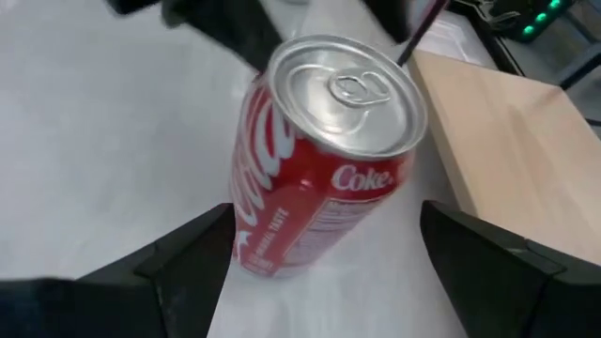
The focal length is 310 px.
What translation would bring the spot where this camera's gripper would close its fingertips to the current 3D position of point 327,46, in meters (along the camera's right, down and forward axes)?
(0.000, -0.064, 0.001)

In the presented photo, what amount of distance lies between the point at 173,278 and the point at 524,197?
24.7 cm

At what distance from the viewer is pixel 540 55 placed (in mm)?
2687

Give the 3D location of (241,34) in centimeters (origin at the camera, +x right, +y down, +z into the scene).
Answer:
(-2.5, -6.0, 13.4)

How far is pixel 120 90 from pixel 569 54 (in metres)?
3.68

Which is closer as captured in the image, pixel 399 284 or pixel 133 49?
pixel 399 284

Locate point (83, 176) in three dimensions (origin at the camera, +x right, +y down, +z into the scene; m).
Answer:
(-0.130, 0.004, 0.181)

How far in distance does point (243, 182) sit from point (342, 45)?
2.50 inches

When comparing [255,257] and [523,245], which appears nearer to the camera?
[523,245]

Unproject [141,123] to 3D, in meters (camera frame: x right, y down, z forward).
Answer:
(-0.110, -0.033, 0.211)

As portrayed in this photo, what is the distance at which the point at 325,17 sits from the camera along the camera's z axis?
1.191ft

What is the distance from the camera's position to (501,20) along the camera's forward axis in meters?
0.44

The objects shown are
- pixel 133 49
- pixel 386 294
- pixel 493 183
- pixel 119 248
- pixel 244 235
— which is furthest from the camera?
pixel 133 49

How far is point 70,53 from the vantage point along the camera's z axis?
22.6 cm

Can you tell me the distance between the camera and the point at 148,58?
0.805 feet

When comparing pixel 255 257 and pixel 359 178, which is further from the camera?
pixel 255 257

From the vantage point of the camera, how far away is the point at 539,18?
2640 millimetres

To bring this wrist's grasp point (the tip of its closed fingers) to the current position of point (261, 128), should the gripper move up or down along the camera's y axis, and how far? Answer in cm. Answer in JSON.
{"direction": "up", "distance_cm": 3.2}

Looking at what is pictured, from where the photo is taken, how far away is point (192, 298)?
7.4 centimetres

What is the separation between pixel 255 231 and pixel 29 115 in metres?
0.17

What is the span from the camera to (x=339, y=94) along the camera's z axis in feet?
0.33

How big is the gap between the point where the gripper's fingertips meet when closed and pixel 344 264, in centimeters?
10.2

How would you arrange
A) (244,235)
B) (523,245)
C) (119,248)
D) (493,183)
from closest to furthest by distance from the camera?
(523,245)
(244,235)
(119,248)
(493,183)

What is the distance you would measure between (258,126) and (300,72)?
0.02m

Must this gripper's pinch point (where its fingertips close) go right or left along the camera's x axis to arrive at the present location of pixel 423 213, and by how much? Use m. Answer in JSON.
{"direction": "right", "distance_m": 0.033}

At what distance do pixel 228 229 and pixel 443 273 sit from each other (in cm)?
6.8

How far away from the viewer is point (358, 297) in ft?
0.62
